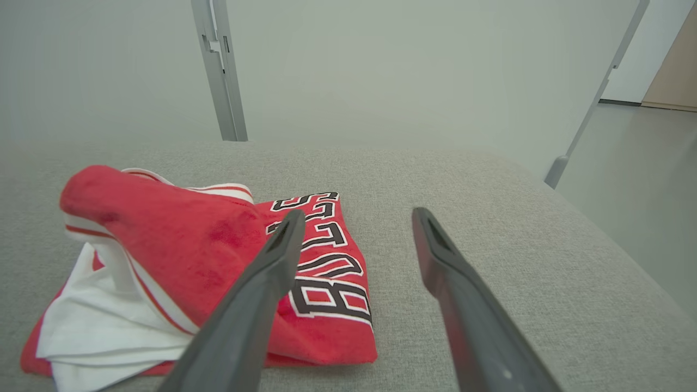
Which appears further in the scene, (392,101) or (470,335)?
(392,101)

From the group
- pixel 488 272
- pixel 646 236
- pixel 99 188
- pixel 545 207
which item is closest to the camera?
pixel 99 188

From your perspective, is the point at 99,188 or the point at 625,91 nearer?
the point at 99,188

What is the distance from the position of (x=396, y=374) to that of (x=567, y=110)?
0.868 m

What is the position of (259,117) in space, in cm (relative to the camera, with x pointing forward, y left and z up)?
(73.3, 24.2, 21.0)

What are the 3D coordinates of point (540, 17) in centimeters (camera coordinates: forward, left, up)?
(60.7, -44.8, 41.2)

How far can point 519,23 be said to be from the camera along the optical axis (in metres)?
0.613

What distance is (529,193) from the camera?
14.51 inches

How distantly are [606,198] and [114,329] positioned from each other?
7.119 ft

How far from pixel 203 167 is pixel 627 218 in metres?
1.988

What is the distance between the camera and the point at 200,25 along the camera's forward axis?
0.613 m

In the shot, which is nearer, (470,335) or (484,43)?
(470,335)

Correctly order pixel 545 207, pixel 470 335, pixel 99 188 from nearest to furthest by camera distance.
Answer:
pixel 470 335 → pixel 99 188 → pixel 545 207

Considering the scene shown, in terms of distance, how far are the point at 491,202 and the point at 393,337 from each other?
227 mm

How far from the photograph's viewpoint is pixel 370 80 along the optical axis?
683 mm

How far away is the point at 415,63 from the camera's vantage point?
2.167ft

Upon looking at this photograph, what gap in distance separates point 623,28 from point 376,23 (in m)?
0.602

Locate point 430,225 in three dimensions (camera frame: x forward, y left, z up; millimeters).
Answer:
(95, -29, -11)

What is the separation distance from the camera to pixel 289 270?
0.087 m

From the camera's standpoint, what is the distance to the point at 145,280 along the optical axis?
0.468 ft

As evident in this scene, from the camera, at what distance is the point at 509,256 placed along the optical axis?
10.35 inches

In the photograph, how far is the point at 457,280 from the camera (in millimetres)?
74

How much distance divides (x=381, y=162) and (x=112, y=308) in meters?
0.343
